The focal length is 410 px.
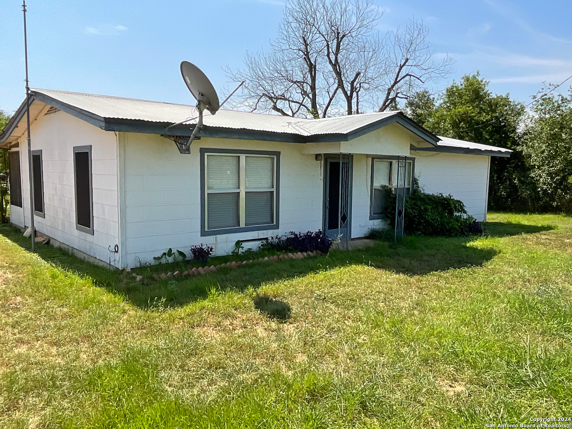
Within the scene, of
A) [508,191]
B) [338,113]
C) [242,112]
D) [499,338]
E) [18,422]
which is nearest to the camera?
[18,422]

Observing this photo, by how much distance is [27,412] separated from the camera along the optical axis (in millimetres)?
2738

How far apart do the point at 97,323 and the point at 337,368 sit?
8.33 ft

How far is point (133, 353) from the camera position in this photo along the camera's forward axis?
139 inches

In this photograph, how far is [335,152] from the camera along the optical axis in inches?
298

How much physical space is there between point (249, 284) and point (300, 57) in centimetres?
2531

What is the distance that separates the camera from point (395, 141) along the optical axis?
843cm

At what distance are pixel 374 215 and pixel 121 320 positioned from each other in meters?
6.66

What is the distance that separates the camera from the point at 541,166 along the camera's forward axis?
14867mm

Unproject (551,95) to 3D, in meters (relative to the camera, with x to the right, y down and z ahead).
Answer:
(9.92, -4.47, 15.16)

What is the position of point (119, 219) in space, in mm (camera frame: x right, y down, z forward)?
(-2443, 67, 5953)

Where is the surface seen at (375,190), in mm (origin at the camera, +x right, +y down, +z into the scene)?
(2146, -564, 9664)

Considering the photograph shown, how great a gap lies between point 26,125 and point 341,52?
897 inches

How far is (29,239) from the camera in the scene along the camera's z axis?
898cm

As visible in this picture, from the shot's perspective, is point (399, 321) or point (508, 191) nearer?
point (399, 321)

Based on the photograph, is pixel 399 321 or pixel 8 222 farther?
pixel 8 222

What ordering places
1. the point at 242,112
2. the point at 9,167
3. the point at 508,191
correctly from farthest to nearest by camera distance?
the point at 508,191
the point at 9,167
the point at 242,112

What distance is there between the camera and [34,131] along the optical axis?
9.27 meters

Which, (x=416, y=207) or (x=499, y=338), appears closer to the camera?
(x=499, y=338)

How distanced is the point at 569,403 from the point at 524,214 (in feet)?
45.4

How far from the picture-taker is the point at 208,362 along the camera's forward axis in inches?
135

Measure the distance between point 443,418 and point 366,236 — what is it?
6818 millimetres

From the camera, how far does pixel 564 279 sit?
19.5 feet
